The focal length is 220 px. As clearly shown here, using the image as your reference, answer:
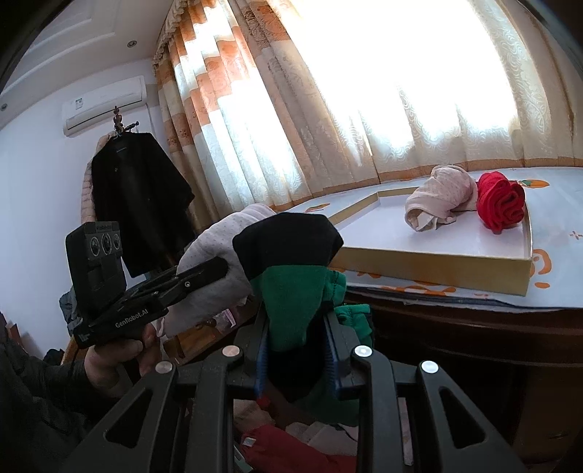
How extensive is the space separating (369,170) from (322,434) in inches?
30.39

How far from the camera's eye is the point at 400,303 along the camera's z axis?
0.173m

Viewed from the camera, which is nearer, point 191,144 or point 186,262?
point 186,262

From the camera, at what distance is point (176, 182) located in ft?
3.906

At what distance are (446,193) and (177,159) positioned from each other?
1.845m

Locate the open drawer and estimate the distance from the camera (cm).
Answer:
(321, 437), 18.4 cm

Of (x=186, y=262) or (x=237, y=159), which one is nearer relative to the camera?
(x=186, y=262)

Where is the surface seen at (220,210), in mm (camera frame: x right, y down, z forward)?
(-540, -297, 1572)

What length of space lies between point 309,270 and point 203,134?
1582 millimetres

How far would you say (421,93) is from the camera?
1.461 feet

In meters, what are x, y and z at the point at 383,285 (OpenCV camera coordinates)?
(0.083, 0.033, 0.194)

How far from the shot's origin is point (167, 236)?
4.089 ft

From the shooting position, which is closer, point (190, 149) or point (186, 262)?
point (186, 262)

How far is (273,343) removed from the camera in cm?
9.5

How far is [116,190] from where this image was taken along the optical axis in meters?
0.984

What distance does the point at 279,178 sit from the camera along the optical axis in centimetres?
101.2

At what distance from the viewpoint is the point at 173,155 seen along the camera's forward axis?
151.8 cm

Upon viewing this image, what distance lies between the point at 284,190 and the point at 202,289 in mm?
911
